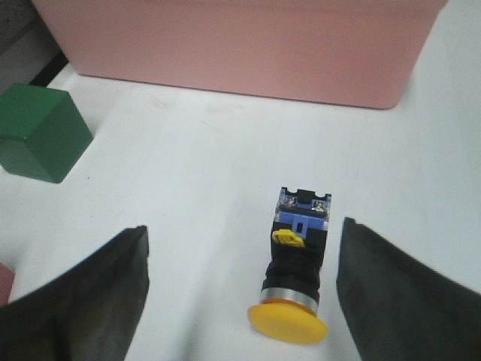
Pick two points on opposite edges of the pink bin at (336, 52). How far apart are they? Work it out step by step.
Actual size: about 28.9 cm
Edge pixels: (66, 54), (418, 54)
Apparent size = 418 - 66 = 352 px
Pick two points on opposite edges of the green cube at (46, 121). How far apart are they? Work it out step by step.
Actual size: about 6.6 cm
Edge pixels: (46, 88), (46, 180)
Apparent size = 180 - 88 = 92 px
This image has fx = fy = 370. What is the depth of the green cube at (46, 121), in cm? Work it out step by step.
Distance = focal length * actual size / apparent size = 370 * 6.6 / 92 = 26.5 cm
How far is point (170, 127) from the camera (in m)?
0.306
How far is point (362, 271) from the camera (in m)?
0.097
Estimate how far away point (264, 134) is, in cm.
29.5
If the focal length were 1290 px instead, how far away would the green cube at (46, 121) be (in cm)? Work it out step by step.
Distance = focal length * actual size / apparent size = 1290 * 6.6 / 92 = 92.5 cm
